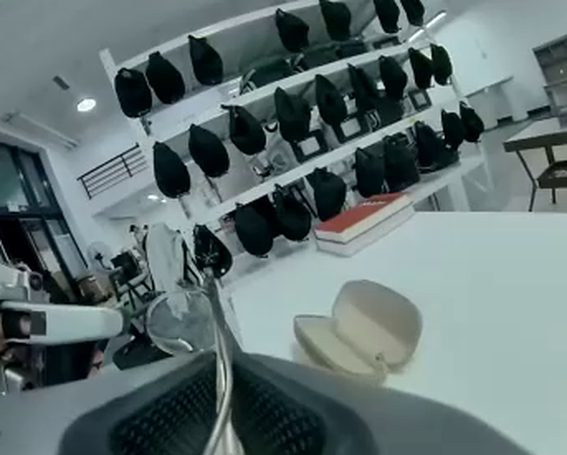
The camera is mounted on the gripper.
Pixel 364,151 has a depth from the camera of 122 cm.
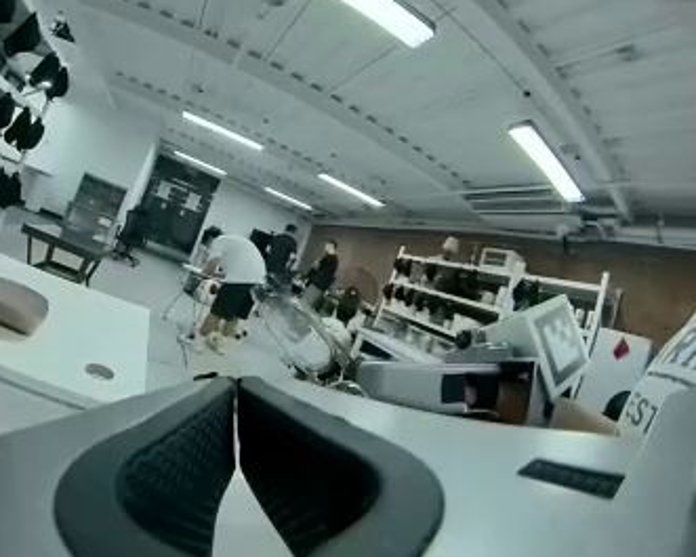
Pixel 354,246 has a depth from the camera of 526 cm.
